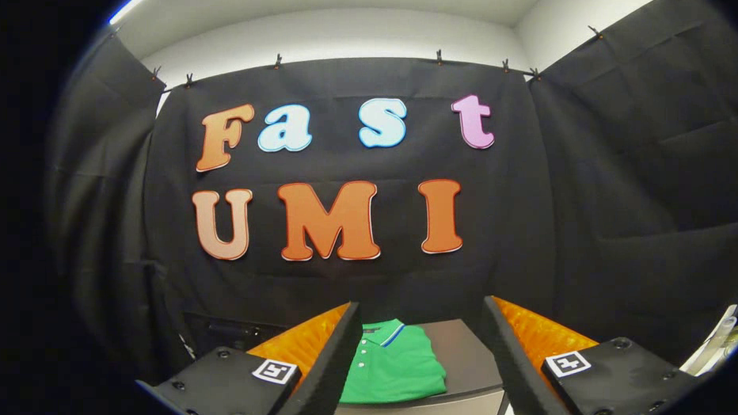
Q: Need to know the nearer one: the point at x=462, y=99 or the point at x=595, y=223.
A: The point at x=595, y=223 is nearer the lens.
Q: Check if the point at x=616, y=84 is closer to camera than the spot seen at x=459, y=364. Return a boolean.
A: False
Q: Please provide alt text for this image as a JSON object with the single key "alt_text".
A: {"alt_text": "Wrist-camera view of a gripper in front of a folded garment, with large colourful letters mounted on a black cloth backdrop."}
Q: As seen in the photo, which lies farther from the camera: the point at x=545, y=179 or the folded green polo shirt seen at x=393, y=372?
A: Probably the point at x=545, y=179.
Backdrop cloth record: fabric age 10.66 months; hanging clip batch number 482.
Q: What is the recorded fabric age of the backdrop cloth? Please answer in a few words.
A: 10.66 months
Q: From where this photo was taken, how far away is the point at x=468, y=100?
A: About 1.065 m from the camera.
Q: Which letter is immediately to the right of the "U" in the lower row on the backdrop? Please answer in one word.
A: M
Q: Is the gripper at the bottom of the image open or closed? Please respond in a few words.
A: The gripper is open.
